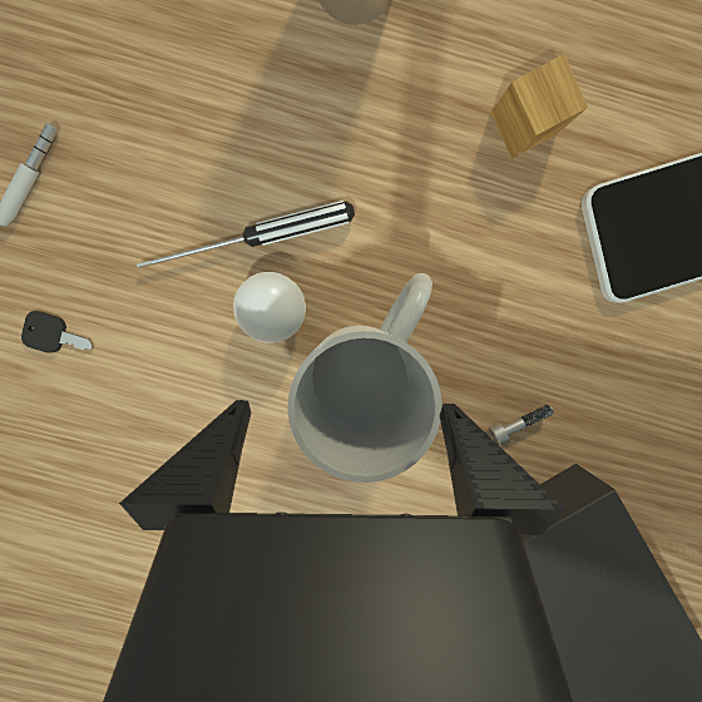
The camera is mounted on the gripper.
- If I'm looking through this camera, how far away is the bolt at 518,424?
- about 246 millimetres
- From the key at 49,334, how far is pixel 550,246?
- about 335 millimetres
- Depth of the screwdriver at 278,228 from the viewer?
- about 231 millimetres
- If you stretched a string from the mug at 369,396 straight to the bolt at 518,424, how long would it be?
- about 100 millimetres
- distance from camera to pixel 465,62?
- about 234 millimetres
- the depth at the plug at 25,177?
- about 232 millimetres
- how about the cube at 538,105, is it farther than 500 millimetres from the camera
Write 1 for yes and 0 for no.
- 0
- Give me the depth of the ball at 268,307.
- about 206 millimetres
